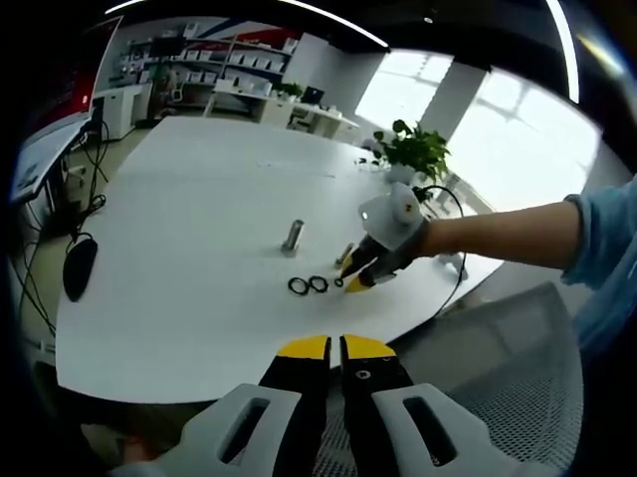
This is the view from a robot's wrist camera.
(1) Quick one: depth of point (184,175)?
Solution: 41.5 centimeters
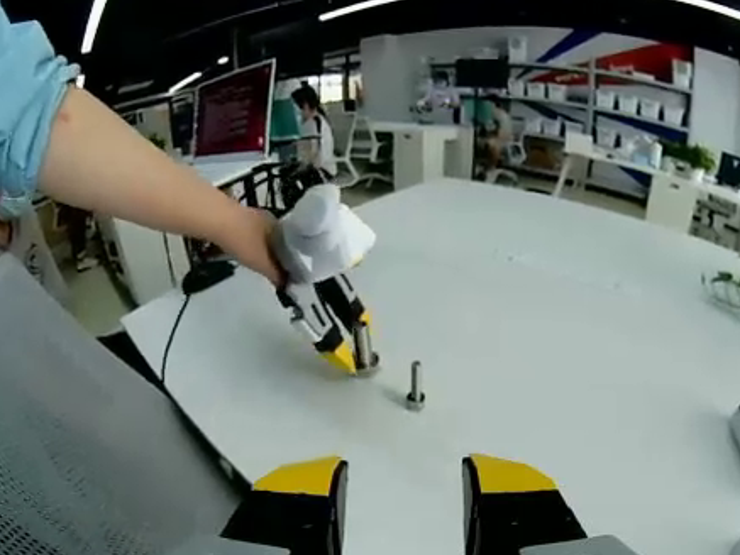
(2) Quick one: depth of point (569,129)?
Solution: 436.2 centimeters
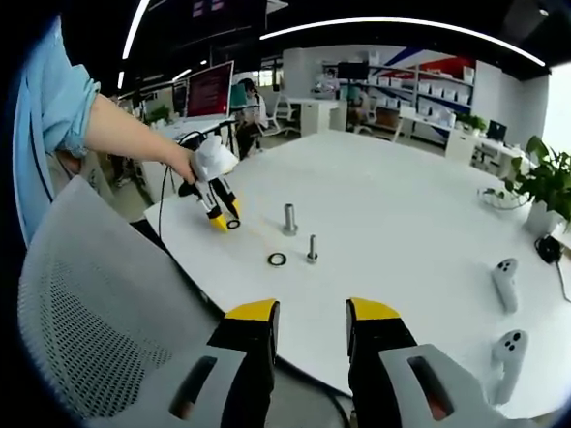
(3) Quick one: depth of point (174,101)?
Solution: 456.0 centimeters
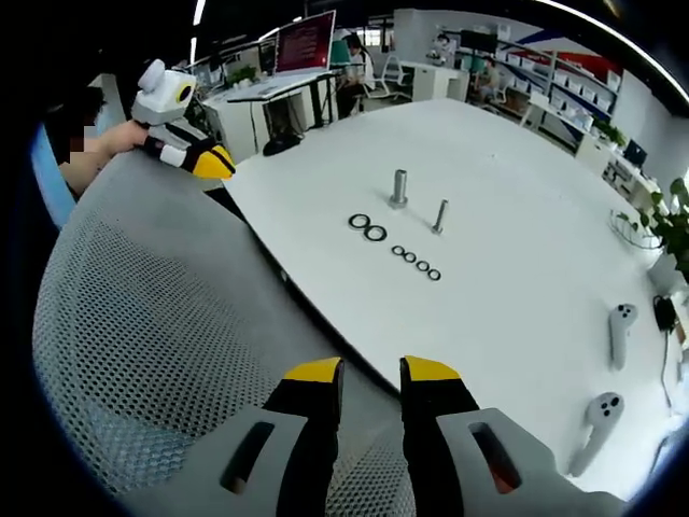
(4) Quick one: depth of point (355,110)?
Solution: 232.3 centimeters
